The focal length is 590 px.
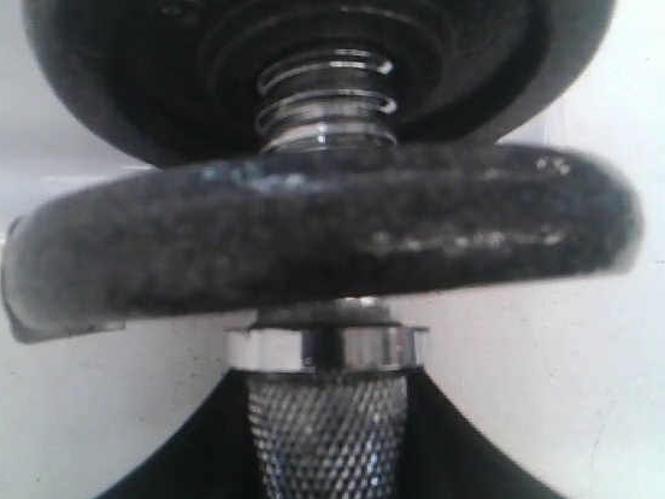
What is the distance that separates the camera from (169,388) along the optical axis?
0.477 feet

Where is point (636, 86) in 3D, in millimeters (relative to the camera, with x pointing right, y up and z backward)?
(99, 53, -196)

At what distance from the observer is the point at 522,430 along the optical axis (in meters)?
0.17

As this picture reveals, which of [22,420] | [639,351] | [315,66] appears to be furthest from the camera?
[639,351]

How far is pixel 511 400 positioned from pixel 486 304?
28 millimetres

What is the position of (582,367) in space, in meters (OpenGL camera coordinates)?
(0.073, -0.034, -0.179)

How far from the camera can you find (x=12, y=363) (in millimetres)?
137

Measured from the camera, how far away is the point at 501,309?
174mm

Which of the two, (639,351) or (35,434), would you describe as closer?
(35,434)

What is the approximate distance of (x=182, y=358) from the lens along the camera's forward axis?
147mm

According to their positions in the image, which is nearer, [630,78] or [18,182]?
[18,182]

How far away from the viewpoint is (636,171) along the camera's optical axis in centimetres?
19.2

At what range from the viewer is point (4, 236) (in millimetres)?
138

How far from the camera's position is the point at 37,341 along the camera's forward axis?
139 millimetres

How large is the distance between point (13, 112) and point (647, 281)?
18.6cm

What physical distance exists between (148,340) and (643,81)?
0.17m

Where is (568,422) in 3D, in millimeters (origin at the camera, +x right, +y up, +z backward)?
(67, -49, -175)

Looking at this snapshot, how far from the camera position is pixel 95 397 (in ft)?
0.46

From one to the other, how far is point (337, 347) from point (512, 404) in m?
0.11

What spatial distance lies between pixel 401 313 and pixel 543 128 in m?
0.07

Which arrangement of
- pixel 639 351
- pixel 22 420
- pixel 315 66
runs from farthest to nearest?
pixel 639 351, pixel 22 420, pixel 315 66

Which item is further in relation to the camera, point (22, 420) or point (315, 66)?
point (22, 420)
